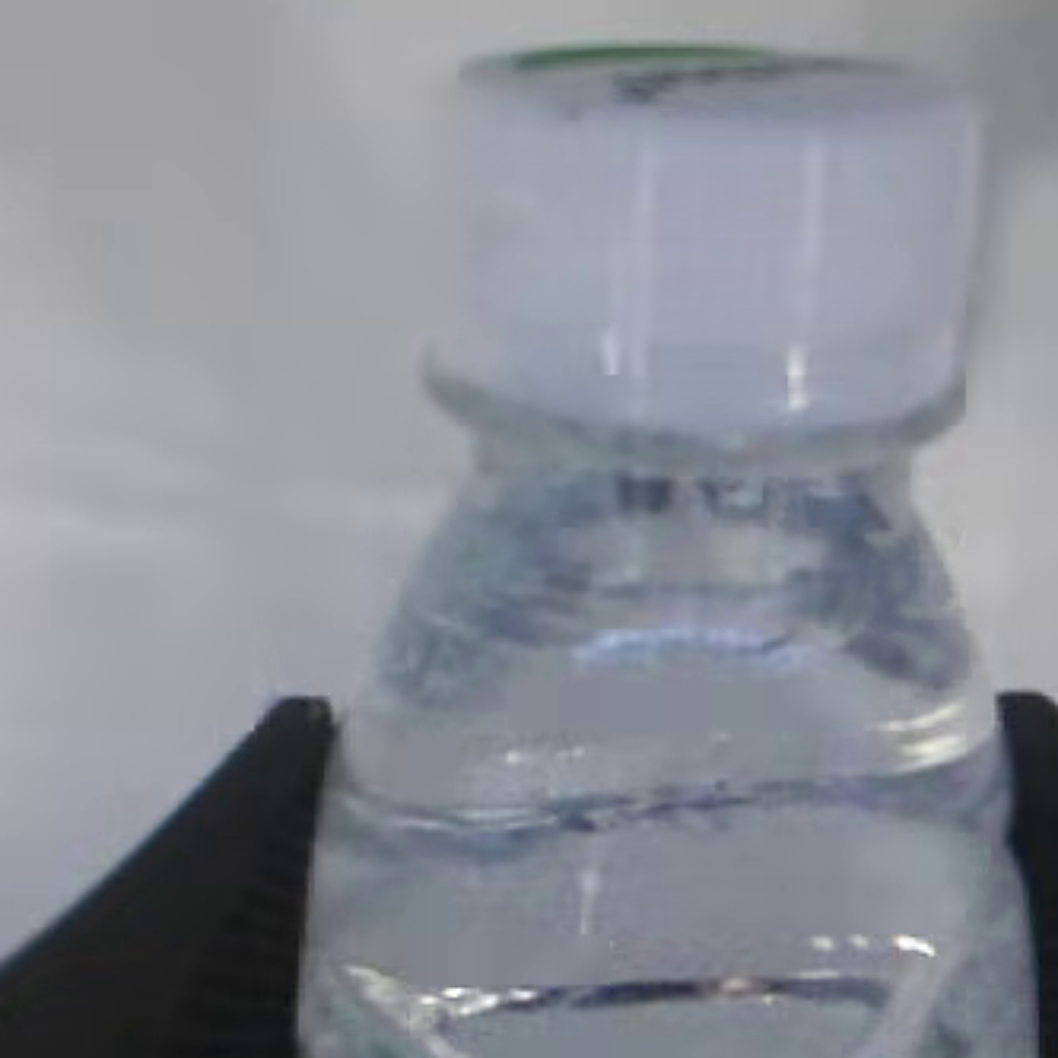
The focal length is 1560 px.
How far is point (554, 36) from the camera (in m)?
0.16
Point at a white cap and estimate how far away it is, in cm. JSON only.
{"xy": [706, 236], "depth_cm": 14.1}
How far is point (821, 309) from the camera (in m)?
0.15
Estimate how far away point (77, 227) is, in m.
0.16
